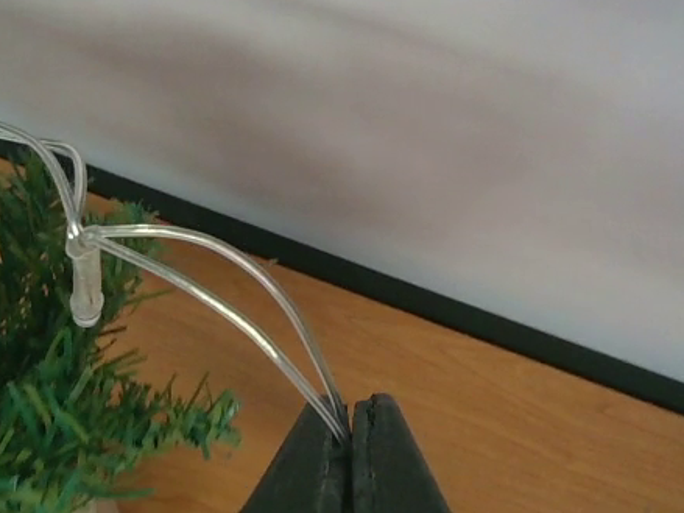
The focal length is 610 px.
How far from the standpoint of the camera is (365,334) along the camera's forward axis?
41.8 cm

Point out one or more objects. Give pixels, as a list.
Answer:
- string (215, 292)

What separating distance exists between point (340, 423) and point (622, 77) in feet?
0.70

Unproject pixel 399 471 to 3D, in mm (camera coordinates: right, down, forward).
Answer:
(6, 24, 70)

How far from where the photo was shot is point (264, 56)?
302 millimetres

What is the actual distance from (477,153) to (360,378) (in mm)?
172

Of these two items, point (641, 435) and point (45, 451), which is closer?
point (45, 451)

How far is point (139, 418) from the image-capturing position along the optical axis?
0.556ft

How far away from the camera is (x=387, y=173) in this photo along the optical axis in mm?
349

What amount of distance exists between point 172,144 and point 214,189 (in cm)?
4.8

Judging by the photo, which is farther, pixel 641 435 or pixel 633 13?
pixel 641 435

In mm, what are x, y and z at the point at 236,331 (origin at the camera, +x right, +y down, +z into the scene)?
(-71, 49, 415)

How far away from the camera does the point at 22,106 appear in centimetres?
44.6

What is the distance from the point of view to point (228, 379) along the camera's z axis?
1.310ft

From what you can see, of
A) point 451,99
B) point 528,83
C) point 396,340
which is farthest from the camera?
point 396,340

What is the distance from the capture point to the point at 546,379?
409mm

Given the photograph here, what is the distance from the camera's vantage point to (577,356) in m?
0.43

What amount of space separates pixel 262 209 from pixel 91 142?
0.464ft
